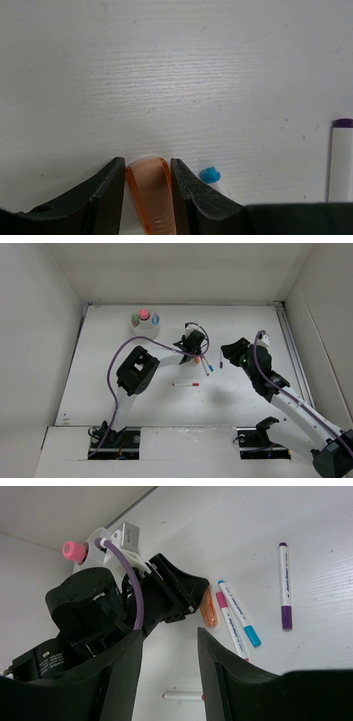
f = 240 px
Query: fingers to the translucent orange marker @ (x=153, y=195) how far
I need it in centimeters.
Result: 2.2
